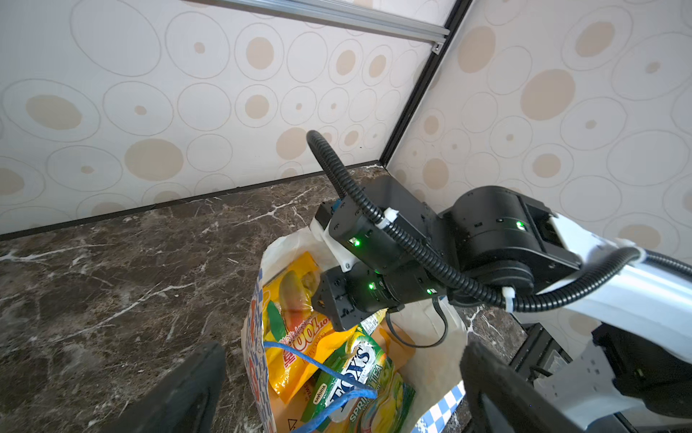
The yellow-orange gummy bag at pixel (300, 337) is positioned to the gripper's left.
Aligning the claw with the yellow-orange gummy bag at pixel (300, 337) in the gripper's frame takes 6cm left and 20cm down.
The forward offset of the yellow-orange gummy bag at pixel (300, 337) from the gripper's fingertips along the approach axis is 17cm.
